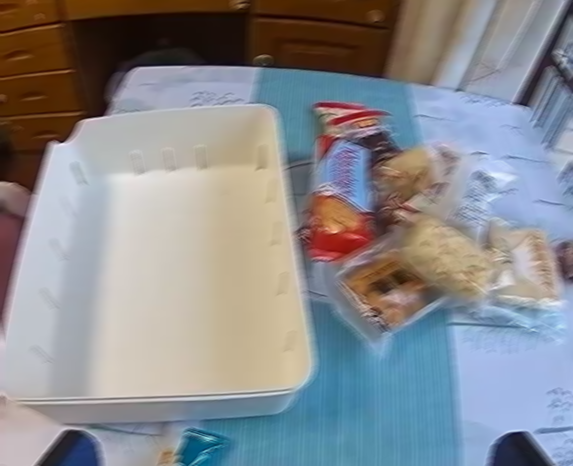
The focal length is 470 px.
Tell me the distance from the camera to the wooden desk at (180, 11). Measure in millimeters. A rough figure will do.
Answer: 1047
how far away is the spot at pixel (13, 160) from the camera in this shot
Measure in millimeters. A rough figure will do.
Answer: 1439
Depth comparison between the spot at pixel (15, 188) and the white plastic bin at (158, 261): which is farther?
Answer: spot at pixel (15, 188)
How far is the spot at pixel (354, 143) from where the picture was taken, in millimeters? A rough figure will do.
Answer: 576
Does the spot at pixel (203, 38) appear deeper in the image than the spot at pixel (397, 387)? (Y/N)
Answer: Y
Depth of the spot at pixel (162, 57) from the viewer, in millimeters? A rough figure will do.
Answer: 1459
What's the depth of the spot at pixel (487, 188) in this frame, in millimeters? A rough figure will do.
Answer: 446
